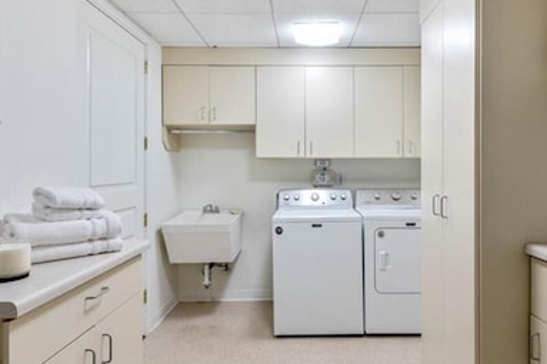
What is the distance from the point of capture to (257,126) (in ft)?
11.4

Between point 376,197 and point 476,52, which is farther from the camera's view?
point 376,197

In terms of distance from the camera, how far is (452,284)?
176cm

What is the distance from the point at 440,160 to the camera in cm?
186

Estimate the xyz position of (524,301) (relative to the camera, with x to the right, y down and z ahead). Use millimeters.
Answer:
(954, 453, 1500)

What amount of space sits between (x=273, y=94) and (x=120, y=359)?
2406 millimetres

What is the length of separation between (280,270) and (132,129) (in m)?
1.45

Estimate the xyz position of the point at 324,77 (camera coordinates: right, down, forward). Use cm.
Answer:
(45, -89, 343)

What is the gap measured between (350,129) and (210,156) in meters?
1.33

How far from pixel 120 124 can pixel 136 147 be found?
281 mm

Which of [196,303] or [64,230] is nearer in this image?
[64,230]

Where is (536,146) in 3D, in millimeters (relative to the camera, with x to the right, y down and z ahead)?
(1000, -136, 1467)

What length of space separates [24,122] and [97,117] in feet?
2.94

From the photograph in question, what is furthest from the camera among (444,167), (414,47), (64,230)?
(414,47)

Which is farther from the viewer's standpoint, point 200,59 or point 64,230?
point 200,59

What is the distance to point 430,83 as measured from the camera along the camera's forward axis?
6.46 ft

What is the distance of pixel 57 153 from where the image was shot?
1.80 meters

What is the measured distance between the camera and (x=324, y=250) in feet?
9.90

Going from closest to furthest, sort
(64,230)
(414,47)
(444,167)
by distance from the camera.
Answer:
(64,230)
(444,167)
(414,47)

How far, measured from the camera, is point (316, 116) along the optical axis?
3.45 m

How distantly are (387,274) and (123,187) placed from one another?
193 centimetres

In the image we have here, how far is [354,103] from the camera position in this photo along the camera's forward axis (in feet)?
11.2

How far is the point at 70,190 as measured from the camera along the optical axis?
1488 millimetres
